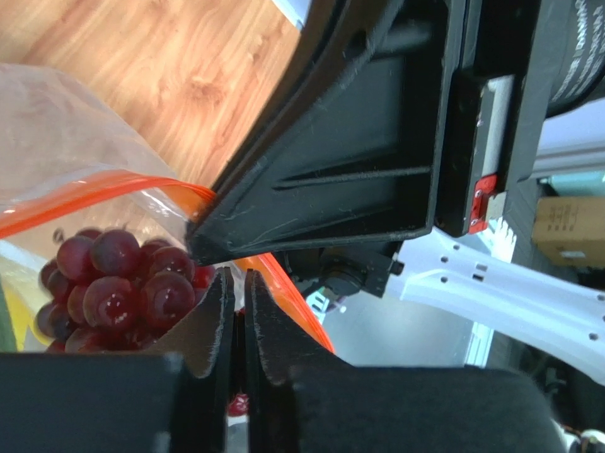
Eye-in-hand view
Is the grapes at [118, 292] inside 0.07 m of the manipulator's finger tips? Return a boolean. true
